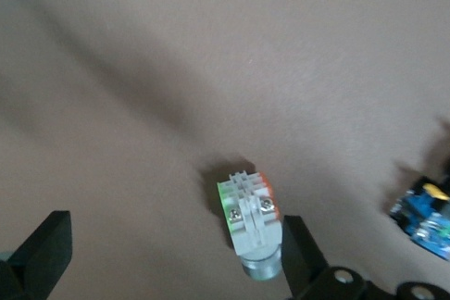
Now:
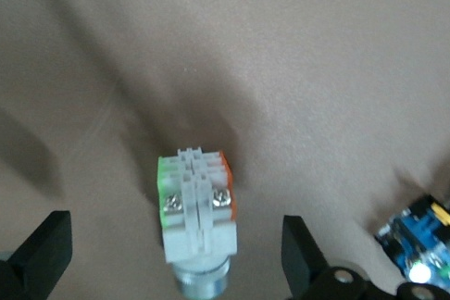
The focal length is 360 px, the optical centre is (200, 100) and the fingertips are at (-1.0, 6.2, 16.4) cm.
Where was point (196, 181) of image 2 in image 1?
[248, 196]
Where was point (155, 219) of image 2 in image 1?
[221, 227]
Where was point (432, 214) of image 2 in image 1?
[426, 192]
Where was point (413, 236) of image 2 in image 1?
[415, 210]
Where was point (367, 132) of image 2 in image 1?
[367, 136]
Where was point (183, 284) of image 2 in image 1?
[250, 269]
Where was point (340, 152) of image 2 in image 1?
[349, 154]
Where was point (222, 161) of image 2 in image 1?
[263, 179]
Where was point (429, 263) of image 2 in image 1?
[430, 228]
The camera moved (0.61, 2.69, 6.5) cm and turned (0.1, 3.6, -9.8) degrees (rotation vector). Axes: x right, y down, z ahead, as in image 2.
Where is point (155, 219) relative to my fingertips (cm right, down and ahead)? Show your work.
Match in image 1: (221, 227)
Lens distortion: small
Without the rotation = (221, 227) rotated by (-0.1, -3.6, 9.8) degrees = (176, 228)
Parallax in x = 176 - 155 = 21 px
Pixels from centre = 176 - 200 = -24 px
Depth = (focal length · move right - pixels from centre · move ahead) / parallax = (360 · 0.61 - (-24) · 6.5) / 21 = (219.6 - (-156)) / 21 = 375.6 / 21 = 17.9 cm
Right of the camera = (x - centre x) · depth / focal length = (155 - 200) · 17.9 / 360 = -2.2 cm
Down from the camera = (y - centre y) · depth / focal length = (219 - 100) · 17.9 / 360 = 5.9 cm
Offset = (right, down, depth) - fingertips = (-2.2, 5.9, 17.9) - (-1.0, 6.2, 16.4) = (-1.2, -0.3, 1.5) cm
If I closed now, would that point be between the fingertips? maybe
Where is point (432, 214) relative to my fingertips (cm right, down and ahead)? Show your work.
Match in image 1: (426, 192)
Lens distortion: small
Without the rotation = (426, 192) rotated by (-0.1, -3.6, 9.8) degrees = (378, 223)
Parallax in x = 378 - 432 = -54 px
Pixels from centre = 378 - 200 = 178 px
Depth = (focal length · move right - pixels from centre · move ahead) / parallax = (360 · 0.61 - 178 · 6.5) / (-54) = (219.6 - 1157) / (-54) = -937.4 / (-54) = 17.4 cm
Right of the camera ≈ 11.4 cm
Down from the camera ≈ 5.6 cm
Offset = (right, down, depth) - fingertips = (11.4, 5.6, 17.4) - (-1.0, 6.2, 16.4) = (12.4, -0.6, 1.0) cm
If I closed now, would that point be between the fingertips? no
